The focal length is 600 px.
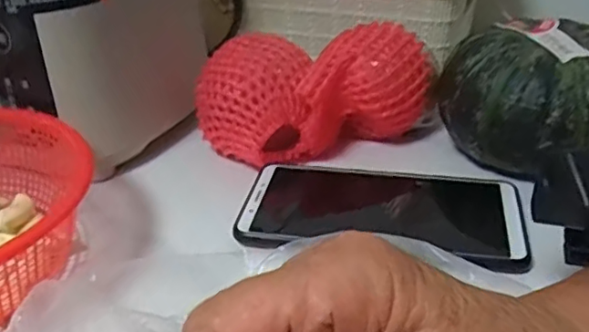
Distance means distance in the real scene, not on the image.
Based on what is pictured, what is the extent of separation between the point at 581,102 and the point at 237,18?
0.273 metres

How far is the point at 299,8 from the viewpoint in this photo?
46.9 centimetres

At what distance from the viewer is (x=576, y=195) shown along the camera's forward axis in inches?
8.56

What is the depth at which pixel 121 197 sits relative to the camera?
37.2 centimetres

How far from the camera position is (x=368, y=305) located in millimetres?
150

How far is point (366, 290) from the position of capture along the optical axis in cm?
15.0

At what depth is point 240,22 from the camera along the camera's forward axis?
49.0 cm

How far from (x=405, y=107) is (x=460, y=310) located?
0.806 ft

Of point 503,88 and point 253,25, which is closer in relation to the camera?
point 503,88

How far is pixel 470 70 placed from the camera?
0.353 meters

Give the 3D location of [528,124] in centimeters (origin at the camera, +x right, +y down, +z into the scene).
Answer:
(13.0, -2.3, 33.3)

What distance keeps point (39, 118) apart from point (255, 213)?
0.444 ft

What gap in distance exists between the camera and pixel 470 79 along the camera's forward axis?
35.0 centimetres

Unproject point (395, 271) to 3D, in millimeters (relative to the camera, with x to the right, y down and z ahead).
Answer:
(26, 27, 153)

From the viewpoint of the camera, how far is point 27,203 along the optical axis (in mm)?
336

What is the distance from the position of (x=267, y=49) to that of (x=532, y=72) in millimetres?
163

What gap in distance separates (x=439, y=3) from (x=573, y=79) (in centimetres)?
12.9

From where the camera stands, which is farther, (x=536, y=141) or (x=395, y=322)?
(x=536, y=141)

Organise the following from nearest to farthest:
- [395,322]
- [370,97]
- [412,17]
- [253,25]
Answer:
[395,322] → [370,97] → [412,17] → [253,25]

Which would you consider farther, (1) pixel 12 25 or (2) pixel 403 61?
(2) pixel 403 61

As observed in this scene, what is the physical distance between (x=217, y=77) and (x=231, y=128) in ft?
0.114

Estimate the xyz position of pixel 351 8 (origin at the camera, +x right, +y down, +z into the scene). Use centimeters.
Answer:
(4.4, -12.0, 45.6)

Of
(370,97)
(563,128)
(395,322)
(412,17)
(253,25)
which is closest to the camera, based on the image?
(395,322)
